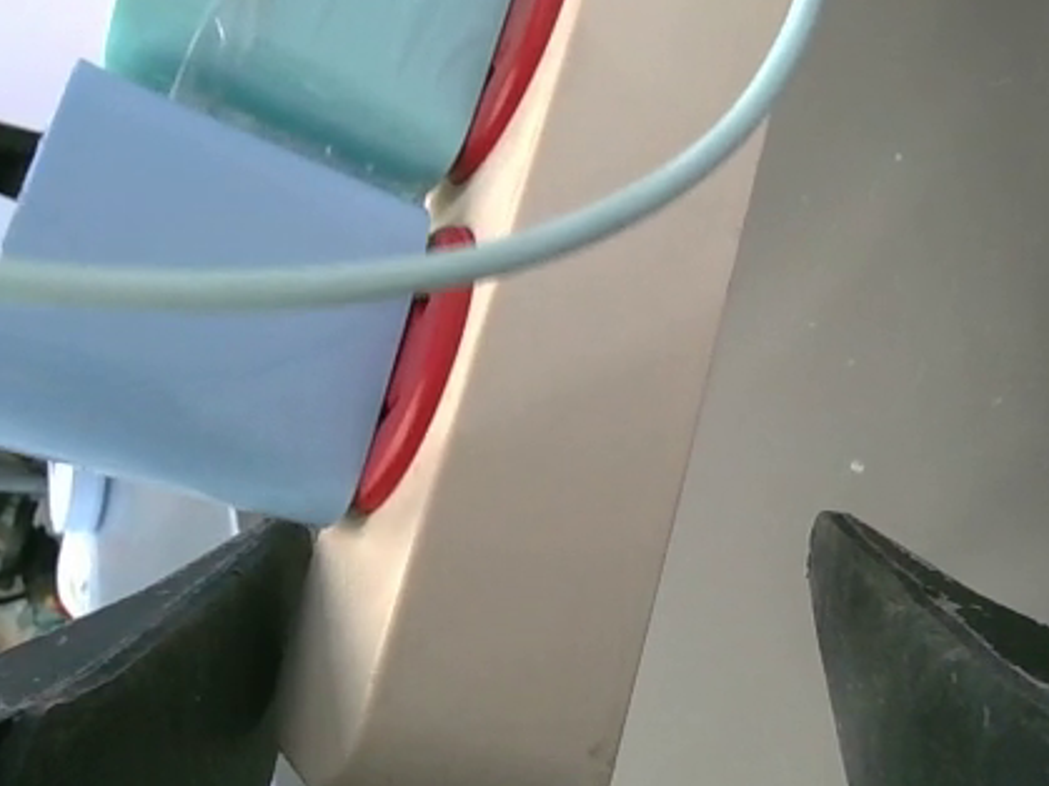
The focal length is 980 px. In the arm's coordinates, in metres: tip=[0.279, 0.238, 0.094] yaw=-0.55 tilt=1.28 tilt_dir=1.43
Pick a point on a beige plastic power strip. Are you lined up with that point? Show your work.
Beige plastic power strip: pixel (624, 269)
Going straight down, the gripper lands at: (896, 552)
Gap right in the image: about 0.041 m (measured in the arm's xy plane; from this camera angle, the point appears left of the landing spot)
Gap up in the image: about 0.026 m
Image right, in the arm's axes = (cos(yaw), sin(yaw)) = (cos(-0.55), sin(-0.55)) = (0.853, -0.523)
Image up, in the arm's axes = (-sin(yaw), cos(yaw)) = (0.523, 0.853)
Move = gap right * image right + gap up * image up = 0.041 * (0.853, -0.523) + 0.026 * (0.523, 0.853) = (0.049, 0.001) m
Target = tip + move = (0.279, 0.238) + (0.049, 0.001) = (0.328, 0.239) m
Length of the move = sqrt(0.049^2 + 0.001^2) = 0.049 m
Lined up (within 0.02 m)? 0.049 >= 0.02, so no
